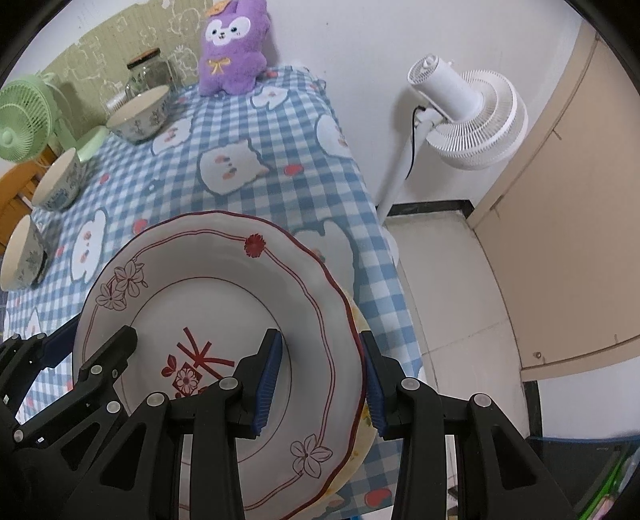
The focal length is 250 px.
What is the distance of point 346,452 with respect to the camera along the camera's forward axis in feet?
0.26

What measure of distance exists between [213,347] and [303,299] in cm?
6.0

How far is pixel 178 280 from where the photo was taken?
0.14 metres

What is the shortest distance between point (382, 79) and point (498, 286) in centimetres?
106.5

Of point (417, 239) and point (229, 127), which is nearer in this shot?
point (229, 127)

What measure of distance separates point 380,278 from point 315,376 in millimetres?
128

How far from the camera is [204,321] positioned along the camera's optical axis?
13.0 cm

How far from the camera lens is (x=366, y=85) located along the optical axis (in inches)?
19.10

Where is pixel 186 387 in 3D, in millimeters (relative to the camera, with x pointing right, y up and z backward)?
(-74, -64, -114)

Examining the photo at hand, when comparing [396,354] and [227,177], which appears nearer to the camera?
[396,354]

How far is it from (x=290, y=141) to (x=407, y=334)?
264mm

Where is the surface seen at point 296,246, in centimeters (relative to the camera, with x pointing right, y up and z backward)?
(-1.1, 1.4, -12.0)

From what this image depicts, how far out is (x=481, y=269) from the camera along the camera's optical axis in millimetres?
1031

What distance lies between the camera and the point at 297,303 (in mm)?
118

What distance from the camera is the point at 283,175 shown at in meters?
0.26

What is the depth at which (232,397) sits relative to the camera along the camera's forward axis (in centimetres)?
7.0

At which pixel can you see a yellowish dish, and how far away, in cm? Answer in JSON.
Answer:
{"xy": [362, 436], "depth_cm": 10.5}

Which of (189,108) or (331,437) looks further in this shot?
(189,108)
